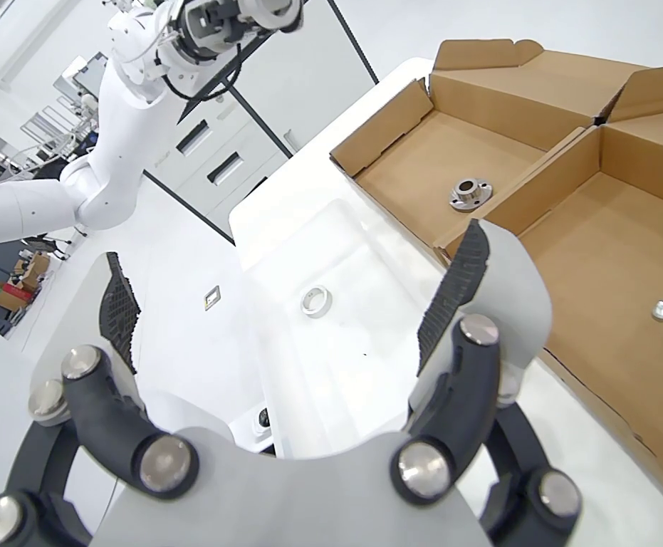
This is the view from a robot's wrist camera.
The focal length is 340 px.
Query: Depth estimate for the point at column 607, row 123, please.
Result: 360 mm, roughly.
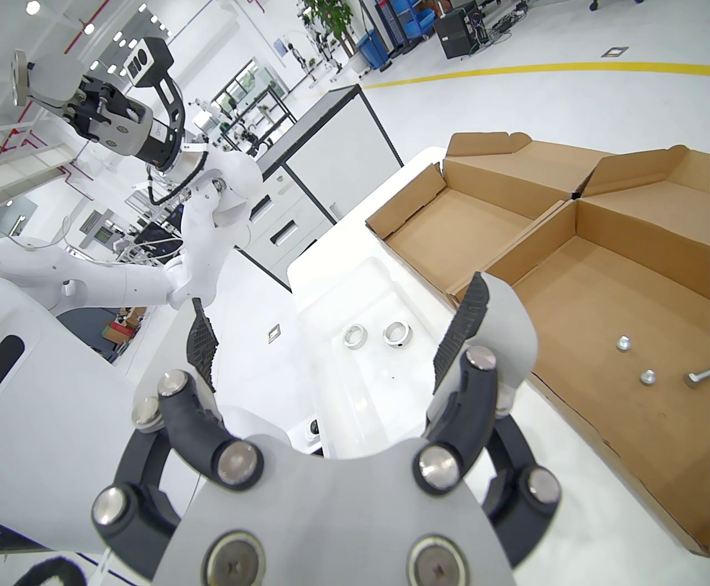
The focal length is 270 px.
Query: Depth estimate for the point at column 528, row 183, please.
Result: 411 mm, roughly.
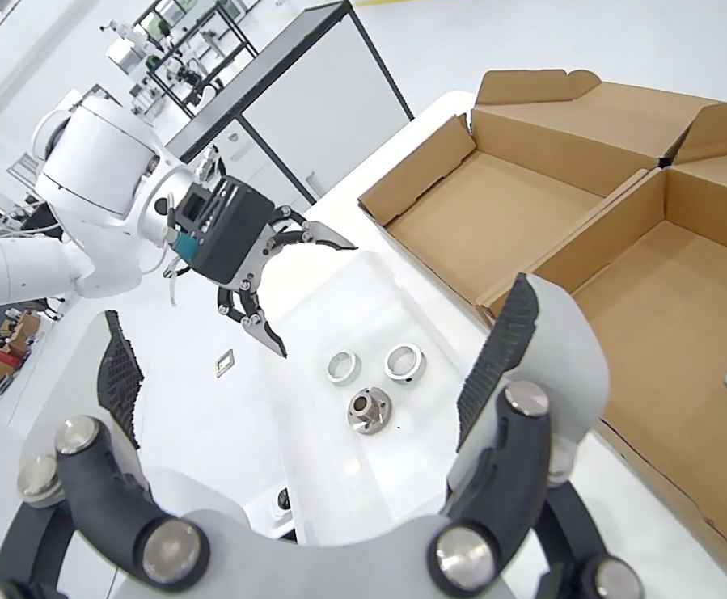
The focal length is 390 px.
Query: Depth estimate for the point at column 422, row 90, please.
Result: 2415 mm, roughly.
